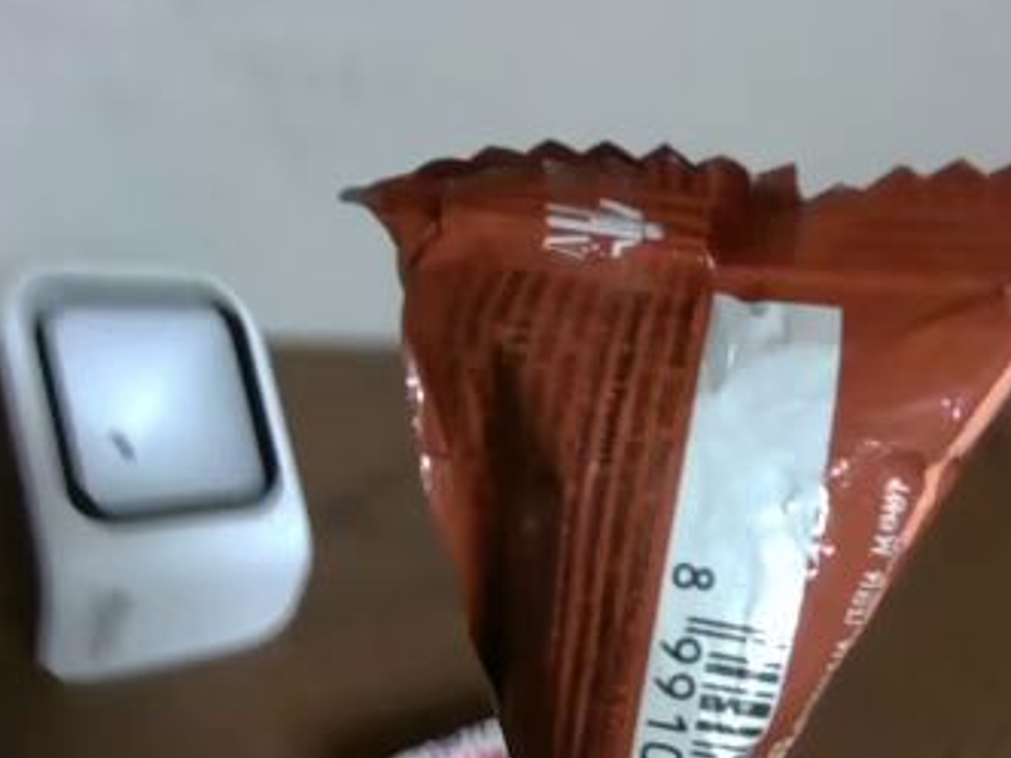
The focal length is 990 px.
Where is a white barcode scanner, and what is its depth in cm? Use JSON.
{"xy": [144, 406], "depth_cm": 33.4}
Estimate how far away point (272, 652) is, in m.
0.388
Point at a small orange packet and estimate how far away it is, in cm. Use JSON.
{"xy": [717, 354], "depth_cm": 6.7}
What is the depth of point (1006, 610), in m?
0.714
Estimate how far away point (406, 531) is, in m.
0.461
